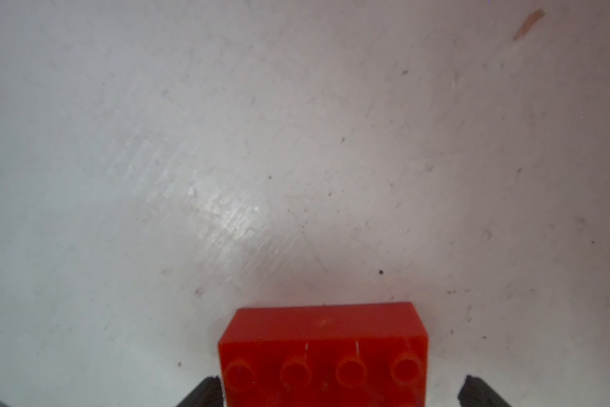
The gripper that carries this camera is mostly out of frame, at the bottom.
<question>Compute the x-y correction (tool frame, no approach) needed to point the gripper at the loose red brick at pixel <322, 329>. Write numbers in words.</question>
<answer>Left by one centimetre, then up by two centimetres.</answer>
